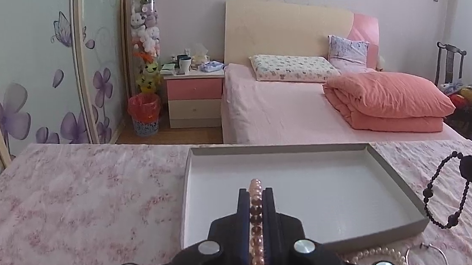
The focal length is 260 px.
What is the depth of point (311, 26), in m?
2.147
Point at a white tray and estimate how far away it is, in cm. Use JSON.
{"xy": [349, 200], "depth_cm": 36.7}
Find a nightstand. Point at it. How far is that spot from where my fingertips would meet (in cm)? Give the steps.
Where the fingertips would meet: pixel (254, 200), depth ≈ 13.1 cm
Nightstand: pixel (193, 94), depth ≈ 196.9 cm
Forward = object depth - fingertip depth = 196.9 - 13.1 = 183.8 cm
Right of the fingertips ≈ -47.5 cm
Down from the fingertips ≈ -33.3 cm
Total distance = sqrt(forward^2 + right^2 + down^2) = sqrt(183.8^2 + (-47.5)^2 + (-33.3)^2) = 192.7 cm
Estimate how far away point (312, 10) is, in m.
2.092
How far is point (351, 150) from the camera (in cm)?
46.1
